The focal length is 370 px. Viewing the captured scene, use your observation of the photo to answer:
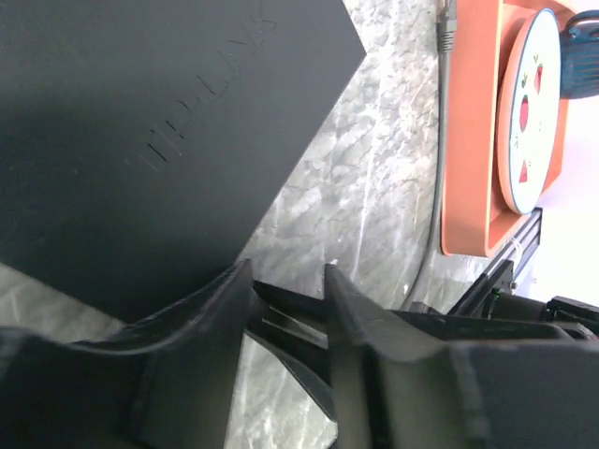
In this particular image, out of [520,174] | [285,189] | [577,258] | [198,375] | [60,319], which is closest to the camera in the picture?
[198,375]

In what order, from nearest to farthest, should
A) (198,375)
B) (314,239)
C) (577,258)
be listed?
(198,375) < (314,239) < (577,258)

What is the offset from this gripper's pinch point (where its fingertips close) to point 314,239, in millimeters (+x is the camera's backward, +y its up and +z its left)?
(-63, 10, -16)

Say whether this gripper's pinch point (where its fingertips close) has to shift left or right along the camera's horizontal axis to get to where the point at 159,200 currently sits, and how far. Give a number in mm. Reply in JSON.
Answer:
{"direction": "left", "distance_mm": 40}

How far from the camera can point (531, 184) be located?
1.433 ft

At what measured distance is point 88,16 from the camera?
0.320 feet

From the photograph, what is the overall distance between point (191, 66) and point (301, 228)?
0.106 metres

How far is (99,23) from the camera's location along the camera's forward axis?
9.9cm

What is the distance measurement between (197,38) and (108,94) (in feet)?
0.122

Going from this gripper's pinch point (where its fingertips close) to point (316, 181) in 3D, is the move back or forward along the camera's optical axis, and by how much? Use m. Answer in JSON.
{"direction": "forward", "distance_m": 0.057}

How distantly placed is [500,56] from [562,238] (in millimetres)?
447

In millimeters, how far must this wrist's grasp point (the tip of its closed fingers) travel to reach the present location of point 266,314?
23

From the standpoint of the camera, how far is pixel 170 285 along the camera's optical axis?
12.8cm

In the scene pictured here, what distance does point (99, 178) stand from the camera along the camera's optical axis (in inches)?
4.11

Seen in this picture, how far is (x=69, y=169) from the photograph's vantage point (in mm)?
98

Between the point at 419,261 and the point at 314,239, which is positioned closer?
the point at 314,239

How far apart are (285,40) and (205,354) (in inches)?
5.01

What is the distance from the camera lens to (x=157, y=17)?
0.362 ft

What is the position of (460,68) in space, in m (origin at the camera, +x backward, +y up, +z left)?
(-0.288, 0.126, -0.129)

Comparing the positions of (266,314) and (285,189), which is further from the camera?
(285,189)

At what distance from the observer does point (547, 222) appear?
644mm

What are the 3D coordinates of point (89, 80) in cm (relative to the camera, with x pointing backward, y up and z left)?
(-9.8, 3.9, 5.6)

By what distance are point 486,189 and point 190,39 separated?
0.268 m

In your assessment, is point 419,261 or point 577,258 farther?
point 577,258

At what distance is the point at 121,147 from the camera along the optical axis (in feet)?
0.352

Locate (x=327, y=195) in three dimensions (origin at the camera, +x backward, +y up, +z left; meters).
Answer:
(-0.214, 0.019, -0.017)

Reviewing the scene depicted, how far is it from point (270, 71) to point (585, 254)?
70.0 centimetres
